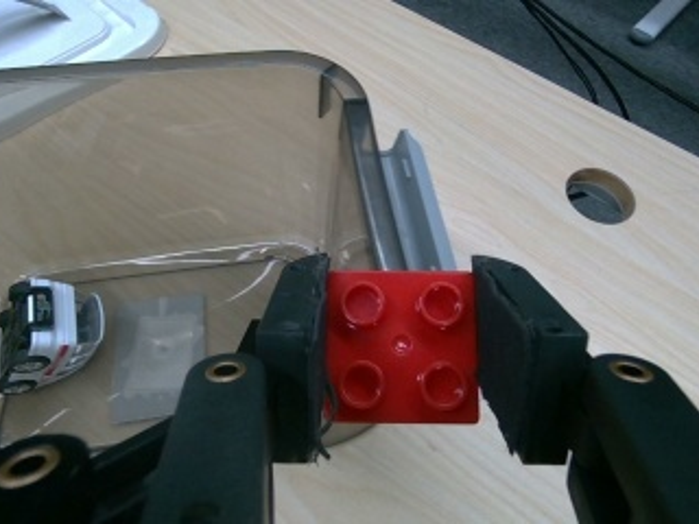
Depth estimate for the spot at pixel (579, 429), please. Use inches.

2.8 inches.

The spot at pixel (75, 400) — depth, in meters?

0.258 meters.

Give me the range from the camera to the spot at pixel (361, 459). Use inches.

9.8 inches.

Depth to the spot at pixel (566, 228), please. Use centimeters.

32.2 centimeters.

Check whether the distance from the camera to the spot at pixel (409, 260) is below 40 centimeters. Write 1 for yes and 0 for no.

1

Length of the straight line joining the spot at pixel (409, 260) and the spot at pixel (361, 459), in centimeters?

12.1 centimeters.

